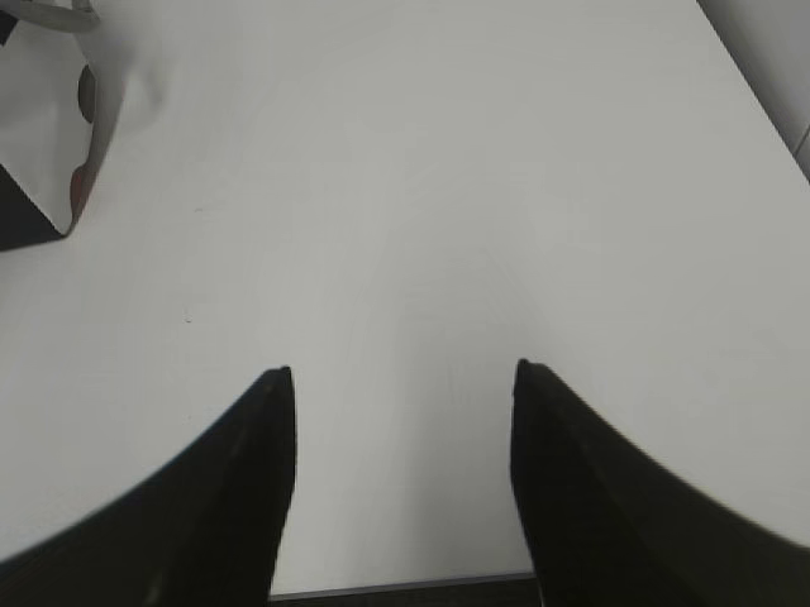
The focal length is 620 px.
Is the gripper going to be short of the bag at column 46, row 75 even after moving 20cm in the direction it points? Return JSON. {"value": true}
Relative to the gripper's current aim, how far over and up or down is the bag (cm)? A rough figure will do. Return JSON. Use signs: + is left and down. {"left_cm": 24, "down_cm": -2}
